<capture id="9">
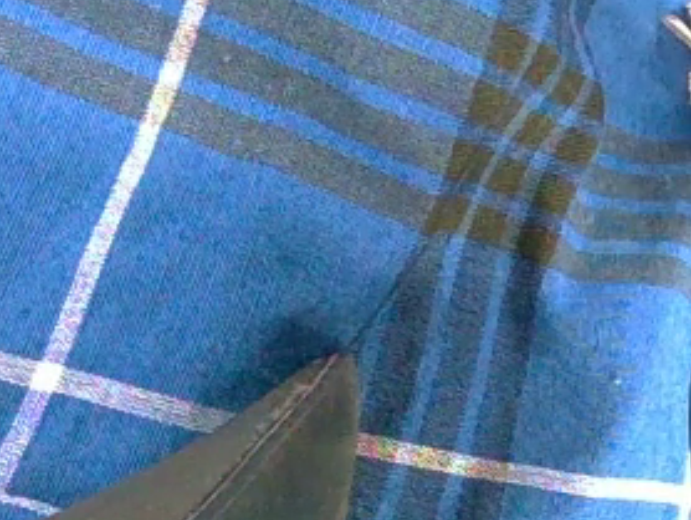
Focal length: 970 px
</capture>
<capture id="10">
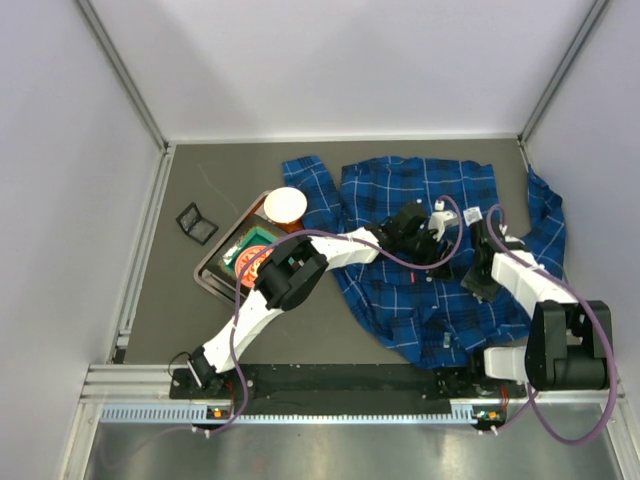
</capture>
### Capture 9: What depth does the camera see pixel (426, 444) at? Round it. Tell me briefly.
15 cm, roughly.

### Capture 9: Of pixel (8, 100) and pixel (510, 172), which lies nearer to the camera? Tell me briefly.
Should be pixel (8, 100).

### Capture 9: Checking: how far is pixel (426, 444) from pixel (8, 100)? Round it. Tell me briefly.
~8 cm

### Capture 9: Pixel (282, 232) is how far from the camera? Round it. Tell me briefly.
14 cm, roughly.

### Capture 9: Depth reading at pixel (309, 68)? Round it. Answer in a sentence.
It's roughly 14 cm from the lens.

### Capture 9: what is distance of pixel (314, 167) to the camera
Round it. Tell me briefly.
About 14 cm from the camera.

